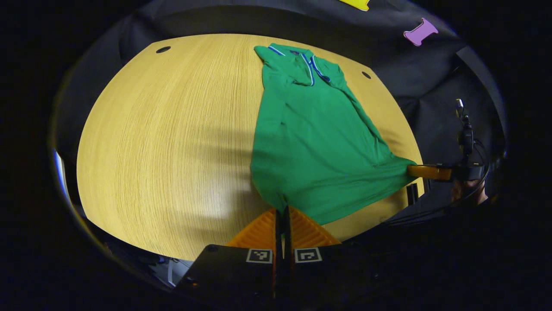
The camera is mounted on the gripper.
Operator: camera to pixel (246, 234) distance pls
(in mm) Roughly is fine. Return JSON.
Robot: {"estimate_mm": 96}
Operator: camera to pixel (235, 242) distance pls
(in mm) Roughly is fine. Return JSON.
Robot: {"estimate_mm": 84}
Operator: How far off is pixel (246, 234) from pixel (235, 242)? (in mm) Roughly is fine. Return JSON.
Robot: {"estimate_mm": 14}
